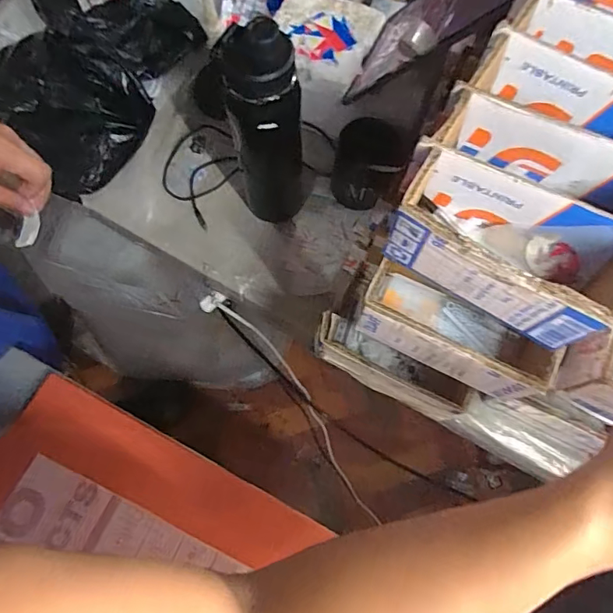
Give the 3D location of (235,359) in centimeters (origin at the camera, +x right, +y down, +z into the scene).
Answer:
(-17.2, 12.9, 114.6)

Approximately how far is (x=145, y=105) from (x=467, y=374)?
1.876 ft

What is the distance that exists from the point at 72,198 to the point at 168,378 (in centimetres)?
64.2

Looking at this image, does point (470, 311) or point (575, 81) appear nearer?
point (575, 81)

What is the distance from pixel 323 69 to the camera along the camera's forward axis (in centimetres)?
59.4

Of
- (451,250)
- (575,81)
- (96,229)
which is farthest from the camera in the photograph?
(96,229)

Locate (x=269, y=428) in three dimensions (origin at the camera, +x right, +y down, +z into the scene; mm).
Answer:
(-102, 344, 1319)

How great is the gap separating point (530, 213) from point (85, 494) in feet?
1.411

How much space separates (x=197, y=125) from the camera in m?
0.712

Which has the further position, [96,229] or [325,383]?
[325,383]

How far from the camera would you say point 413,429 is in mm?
1293

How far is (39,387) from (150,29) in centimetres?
58.4

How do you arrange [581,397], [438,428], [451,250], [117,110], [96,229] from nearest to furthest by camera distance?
[451,250] → [581,397] → [117,110] → [96,229] → [438,428]

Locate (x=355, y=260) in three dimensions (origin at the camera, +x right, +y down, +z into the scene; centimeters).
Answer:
(5.2, -4.9, 49.6)

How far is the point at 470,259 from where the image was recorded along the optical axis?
0.298 meters

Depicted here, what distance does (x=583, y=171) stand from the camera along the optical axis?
0.348 m

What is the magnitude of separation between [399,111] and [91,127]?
17.19 inches

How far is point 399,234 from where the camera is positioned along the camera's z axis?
325 mm

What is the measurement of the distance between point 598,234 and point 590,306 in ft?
0.220

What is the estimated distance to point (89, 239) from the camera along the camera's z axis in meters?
1.025

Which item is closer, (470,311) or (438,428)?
(470,311)

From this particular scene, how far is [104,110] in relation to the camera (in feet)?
2.226

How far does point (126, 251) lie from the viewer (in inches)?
41.23
